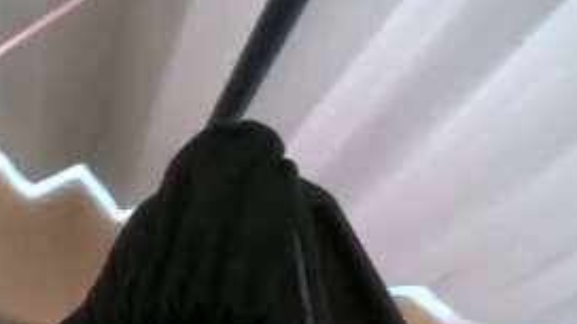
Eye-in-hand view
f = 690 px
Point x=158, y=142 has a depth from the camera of 1.29 m.
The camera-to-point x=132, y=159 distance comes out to 1.34 m.
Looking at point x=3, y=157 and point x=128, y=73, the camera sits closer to point x=128, y=73.
